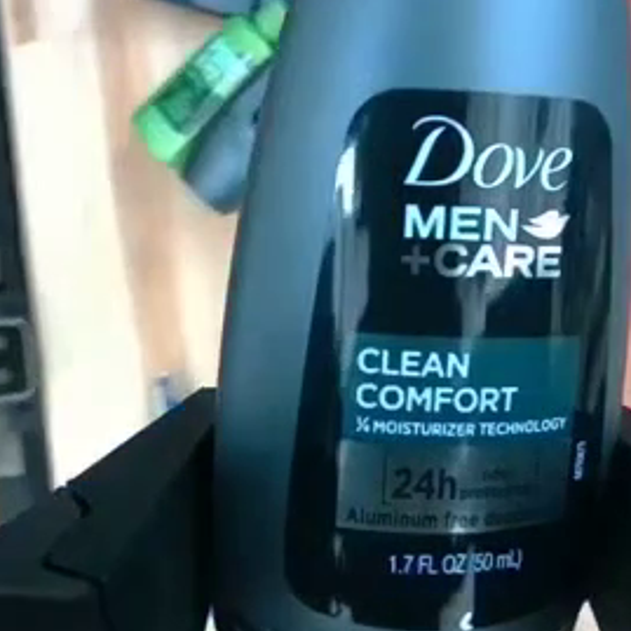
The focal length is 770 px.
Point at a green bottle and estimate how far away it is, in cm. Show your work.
Location: (202, 87)
Endpoints: (151, 151), (268, 1)
Size in pixels = sqrt((268 - 151)^2 + (151 - 1)^2) = 190 px
True size ≈ 9.4 cm
Depth = focal length * true size / size in pixels = 770 * 9.4 / 190 = 38.1 cm
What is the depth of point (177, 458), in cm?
8.1
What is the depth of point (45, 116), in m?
0.439
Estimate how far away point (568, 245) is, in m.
0.070
